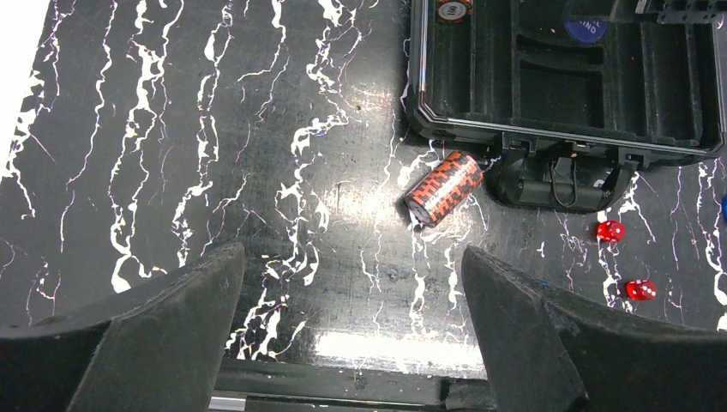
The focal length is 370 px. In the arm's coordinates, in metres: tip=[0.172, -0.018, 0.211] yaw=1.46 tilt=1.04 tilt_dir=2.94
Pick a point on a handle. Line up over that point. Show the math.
Handle: at (568, 197)
Where the gripper would land: (321, 262)
Error right in the image ≈ 0.242 m
Error up in the image ≈ 0.062 m
Image right, in the arm's axes = (cos(yaw), sin(yaw)) = (cos(1.46), sin(1.46)) = (0.111, 0.994)
Image up, in the arm's axes = (-sin(yaw), cos(yaw)) = (-0.994, 0.111)
Move = error right * image right + error up * image up = 0.242 * (0.111, 0.994) + 0.062 * (-0.994, 0.111) = (-0.035, 0.247) m
Goal = tip + move = (0.172, -0.018) + (-0.035, 0.247) = (0.137, 0.229) m
Distance to move = sqrt((-0.035)^2 + 0.247^2) = 0.249 m
Already lined up (within 0.02 m)? 0.249 >= 0.02, so no
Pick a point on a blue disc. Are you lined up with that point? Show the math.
Blue disc: at (586, 32)
Where the gripper would land: (321, 262)
Error right in the image ≈ 0.249 m
Error up in the image ≈ 0.219 m
Image right, in the arm's axes = (cos(yaw), sin(yaw)) = (cos(1.46), sin(1.46)) = (0.111, 0.994)
Image up, in the arm's axes = (-sin(yaw), cos(yaw)) = (-0.994, 0.111)
Move = error right * image right + error up * image up = 0.249 * (0.111, 0.994) + 0.219 * (-0.994, 0.111) = (-0.190, 0.272) m
Goal = tip + move = (0.172, -0.018) + (-0.190, 0.272) = (-0.018, 0.254) m
Distance to move = sqrt((-0.190)^2 + 0.272^2) = 0.332 m
Lined up (within 0.02 m)? 0.332 >= 0.02, so no
